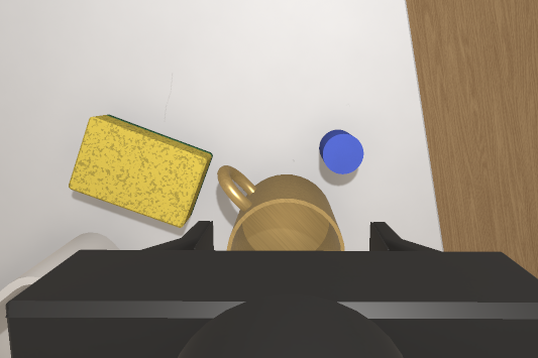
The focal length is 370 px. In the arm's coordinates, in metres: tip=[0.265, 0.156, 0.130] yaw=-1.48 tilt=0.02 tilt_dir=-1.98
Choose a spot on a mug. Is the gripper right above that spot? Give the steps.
Mug: at (280, 217)
Spot straight below the gripper: (288, 158)
Offset right in the image ≈ -0.008 m
Offset up in the image ≈ -0.057 m
Image right, in the arm's axes = (cos(yaw), sin(yaw)) = (cos(-1.48), sin(-1.48)) = (0.091, -0.996)
Image up, in the arm's axes = (-sin(yaw), cos(yaw)) = (0.996, 0.091)
Move = offset right * image right + offset up * image up = -0.008 * (0.091, -0.996) + (-0.057) * (0.996, 0.091) = (-0.058, 0.003) m
New position = tip + move = (0.265, 0.156) + (-0.058, 0.003) = (0.207, 0.159) m
Length of the move = sqrt((-0.058)^2 + 0.003^2) = 0.058 m
Lined up (within 0.02 m)? 0.058 >= 0.02, so no
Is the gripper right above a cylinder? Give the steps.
Cylinder: at (341, 151)
Spot straight below the gripper: (288, 158)
Offset right in the image ≈ 0.045 m
Offset up in the image ≈ 0.012 m
Image right, in the arm's axes = (cos(yaw), sin(yaw)) = (cos(-1.48), sin(-1.48)) = (0.091, -0.996)
Image up, in the arm's axes = (-sin(yaw), cos(yaw)) = (0.996, 0.091)
Move = offset right * image right + offset up * image up = 0.045 * (0.091, -0.996) + 0.012 * (0.996, 0.091) = (0.016, -0.044) m
New position = tip + move = (0.265, 0.156) + (0.016, -0.044) = (0.281, 0.112) m
Length of the move = sqrt(0.016^2 + (-0.044)^2) = 0.047 m
Lined up (within 0.02 m)? 0.047 >= 0.02, so no
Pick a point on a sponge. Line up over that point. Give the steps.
Sponge: at (139, 169)
Spot straight below the gripper: (288, 158)
Offset right in the image ≈ -0.128 m
Offset up in the image ≈ -0.004 m
Image right, in the arm's axes = (cos(yaw), sin(yaw)) = (cos(-1.48), sin(-1.48)) = (0.091, -0.996)
Image up, in the arm's axes = (-sin(yaw), cos(yaw)) = (0.996, 0.091)
Move = offset right * image right + offset up * image up = -0.128 * (0.091, -0.996) + (-0.004) * (0.996, 0.091) = (-0.016, 0.127) m
New position = tip + move = (0.265, 0.156) + (-0.016, 0.127) = (0.249, 0.283) m
Length of the move = sqrt((-0.016)^2 + 0.127^2) = 0.128 m
Already lined up (within 0.02 m)? 0.128 >= 0.02, so no
